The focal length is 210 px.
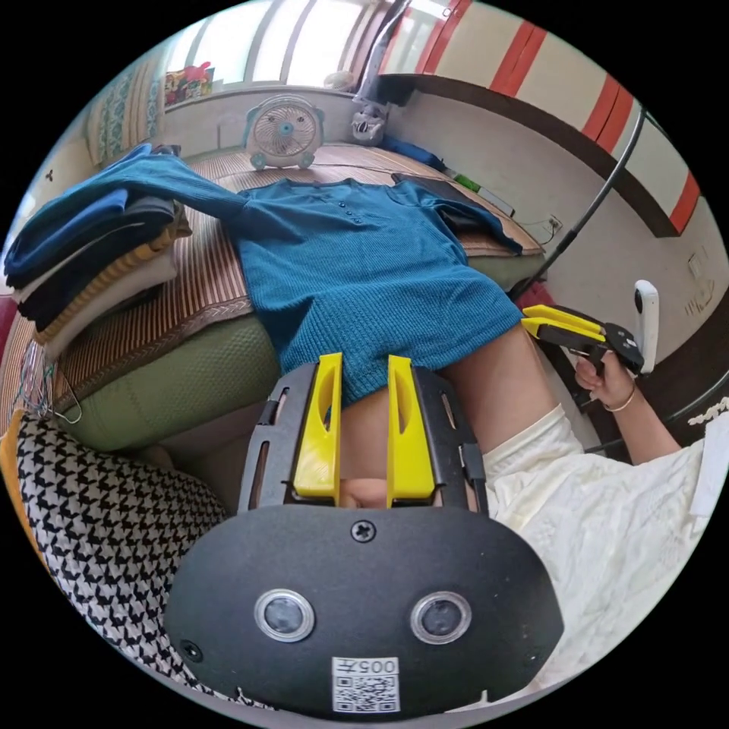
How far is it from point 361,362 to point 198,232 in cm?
49.6

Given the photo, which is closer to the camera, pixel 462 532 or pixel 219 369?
pixel 462 532

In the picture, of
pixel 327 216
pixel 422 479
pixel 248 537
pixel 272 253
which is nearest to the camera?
pixel 248 537

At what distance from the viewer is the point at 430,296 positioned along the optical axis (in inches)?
10.80

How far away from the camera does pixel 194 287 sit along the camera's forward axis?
11.16 inches

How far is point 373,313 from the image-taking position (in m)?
0.24

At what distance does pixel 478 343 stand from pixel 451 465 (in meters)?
0.24

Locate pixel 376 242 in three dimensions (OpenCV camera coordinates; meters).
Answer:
(0.021, -0.289, 0.440)

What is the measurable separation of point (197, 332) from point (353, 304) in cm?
24.5

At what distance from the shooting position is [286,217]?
39.0 cm

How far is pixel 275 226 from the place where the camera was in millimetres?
368

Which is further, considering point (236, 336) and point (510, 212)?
point (510, 212)

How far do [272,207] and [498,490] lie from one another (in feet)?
2.23

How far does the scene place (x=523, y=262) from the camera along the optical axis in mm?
767

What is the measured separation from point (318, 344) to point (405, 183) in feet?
2.50

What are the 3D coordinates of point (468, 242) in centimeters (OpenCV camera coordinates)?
(33.0, -40.9, 57.7)

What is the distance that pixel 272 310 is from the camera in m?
0.29

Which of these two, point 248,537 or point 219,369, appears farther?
point 219,369

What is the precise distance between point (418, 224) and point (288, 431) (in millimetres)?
645

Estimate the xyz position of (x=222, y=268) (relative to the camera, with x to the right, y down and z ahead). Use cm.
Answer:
(-26.4, -18.4, 31.2)

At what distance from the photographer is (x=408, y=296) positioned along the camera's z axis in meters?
0.27

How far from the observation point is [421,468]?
7.0 cm

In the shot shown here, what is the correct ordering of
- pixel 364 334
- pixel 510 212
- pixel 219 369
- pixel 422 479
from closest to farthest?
pixel 422 479, pixel 364 334, pixel 219 369, pixel 510 212
